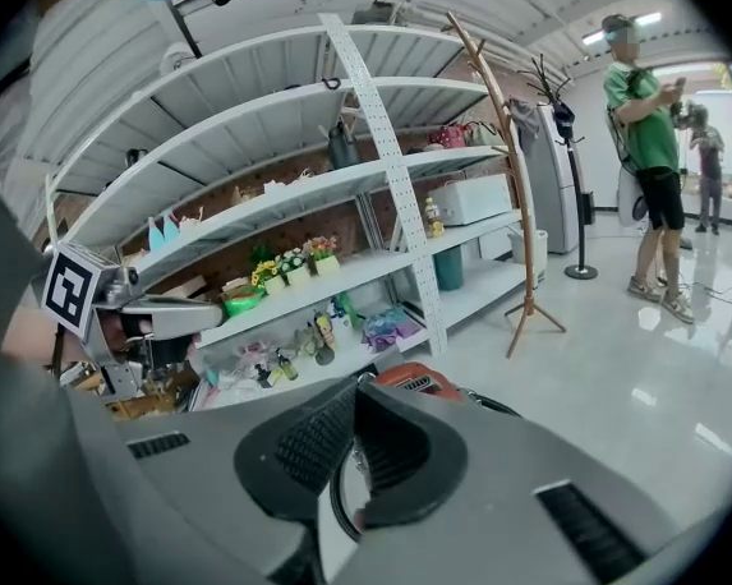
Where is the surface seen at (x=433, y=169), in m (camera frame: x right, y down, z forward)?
(0.495, -0.893, 1.216)

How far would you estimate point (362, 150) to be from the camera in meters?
1.219

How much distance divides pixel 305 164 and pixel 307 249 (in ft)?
2.210

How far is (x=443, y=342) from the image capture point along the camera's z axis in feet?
3.391

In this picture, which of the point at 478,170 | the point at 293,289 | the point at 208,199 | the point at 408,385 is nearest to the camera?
the point at 408,385

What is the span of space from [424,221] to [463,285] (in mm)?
606

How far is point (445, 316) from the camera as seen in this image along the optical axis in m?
1.046

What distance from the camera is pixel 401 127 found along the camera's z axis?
118.9 cm

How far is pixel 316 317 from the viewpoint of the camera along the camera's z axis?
125.2cm

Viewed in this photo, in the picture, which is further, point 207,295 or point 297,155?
point 297,155

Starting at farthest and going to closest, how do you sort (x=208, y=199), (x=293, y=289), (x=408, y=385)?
(x=208, y=199), (x=293, y=289), (x=408, y=385)

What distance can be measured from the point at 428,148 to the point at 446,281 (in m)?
0.817

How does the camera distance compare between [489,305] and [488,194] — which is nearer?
[488,194]

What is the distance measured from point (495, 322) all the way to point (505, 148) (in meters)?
1.074

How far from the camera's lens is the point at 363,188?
3.582 feet

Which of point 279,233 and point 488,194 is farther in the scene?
point 279,233

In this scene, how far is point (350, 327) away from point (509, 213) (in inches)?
49.27

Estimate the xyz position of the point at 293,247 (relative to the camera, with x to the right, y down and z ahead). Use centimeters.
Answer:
(-51.9, -32.3, 130.2)

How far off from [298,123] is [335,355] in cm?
125.5

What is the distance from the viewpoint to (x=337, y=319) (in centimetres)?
99.0

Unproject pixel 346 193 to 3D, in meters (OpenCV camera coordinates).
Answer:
(-0.118, -0.616, 1.114)

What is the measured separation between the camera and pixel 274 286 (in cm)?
97.4

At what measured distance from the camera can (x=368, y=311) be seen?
141.9cm
